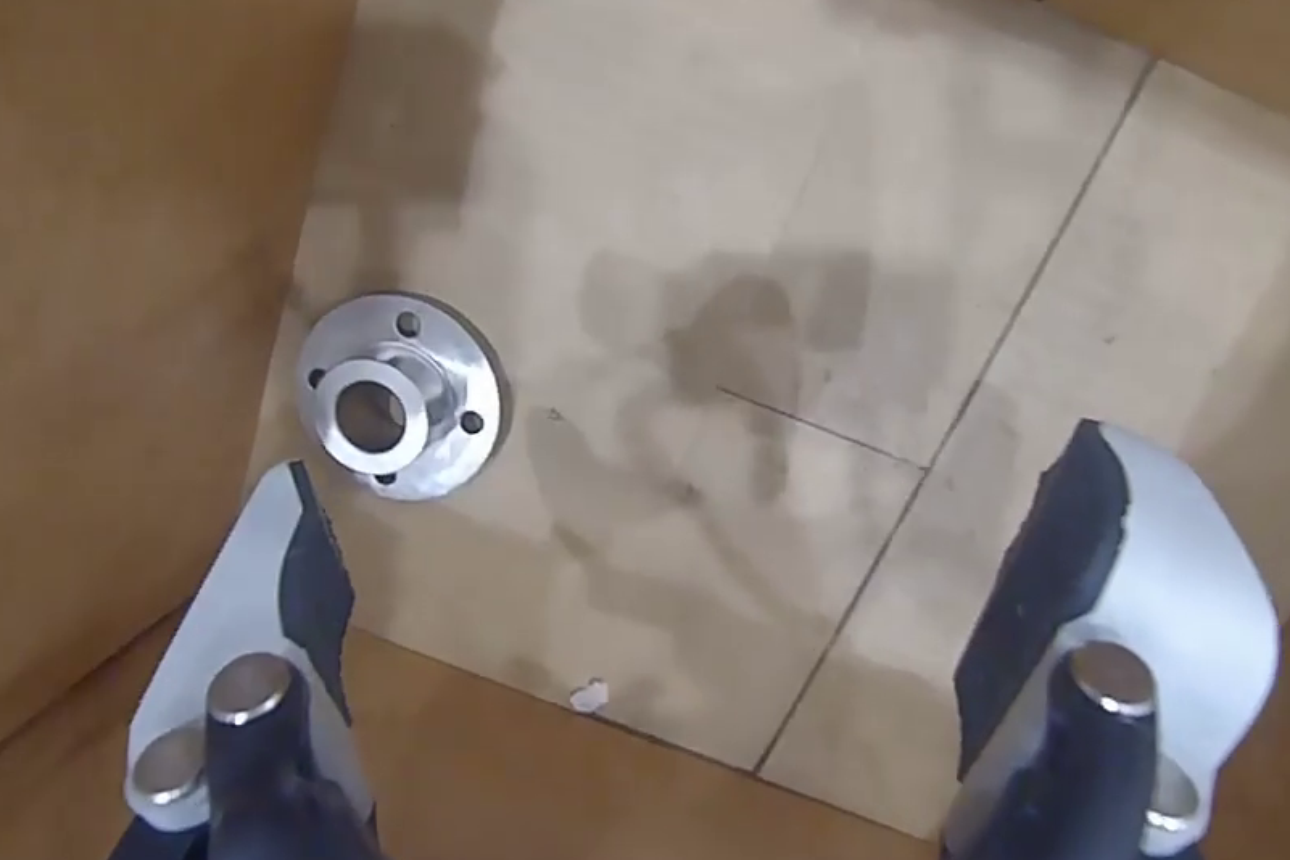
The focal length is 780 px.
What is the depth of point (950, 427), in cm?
20.4
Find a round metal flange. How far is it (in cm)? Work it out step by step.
Location: (400, 390)
Endpoints: (324, 316), (478, 469)
Size in the image = sqrt((478 - 324)**2 + (469 - 316)**2) = 217 px
Real size ~ 5.6 cm
Depth = focal length * real size / size in the image = 780 * 5.6 / 217 = 20.1 cm
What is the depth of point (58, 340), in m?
0.132
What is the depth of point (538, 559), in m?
0.224
